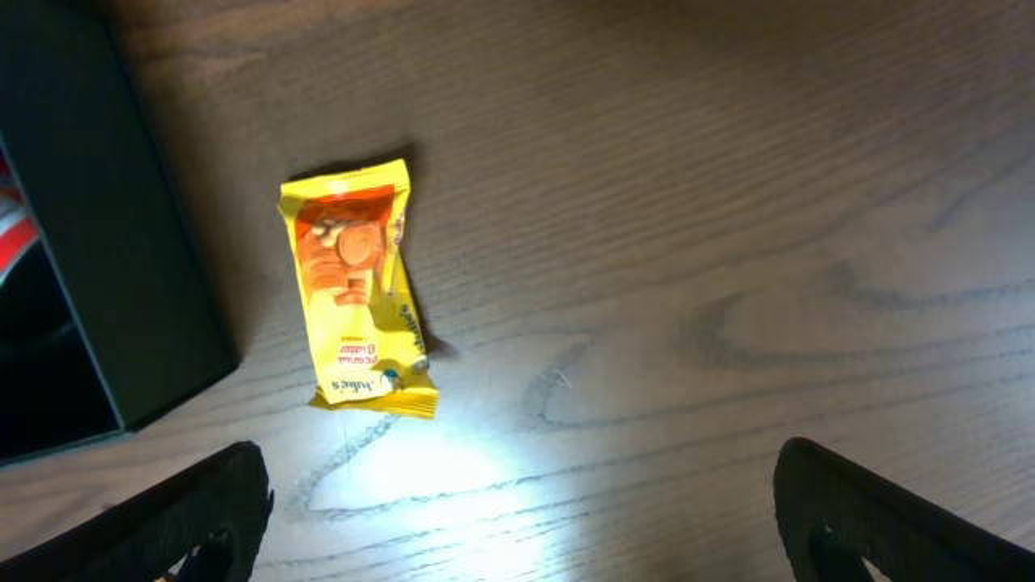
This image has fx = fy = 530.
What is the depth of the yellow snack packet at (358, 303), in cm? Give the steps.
Physical span ≈ 11.2 cm
Endpoints: (341, 173), (373, 410)
Span in the image = √((373 - 341)² + (410 - 173)²) = 239 px
Distance = focal length × physical span / span in the image = 530 × 11.2 / 239 = 24.8 cm
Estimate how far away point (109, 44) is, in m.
0.234
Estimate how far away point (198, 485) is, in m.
0.076
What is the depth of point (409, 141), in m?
0.255
